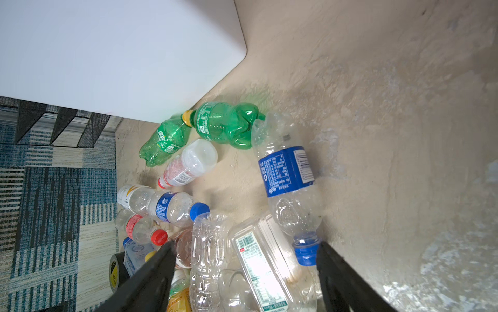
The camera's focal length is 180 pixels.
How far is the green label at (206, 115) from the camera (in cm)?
26.7
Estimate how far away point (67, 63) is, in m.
0.227
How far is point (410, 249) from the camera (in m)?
0.157
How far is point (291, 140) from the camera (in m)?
0.187
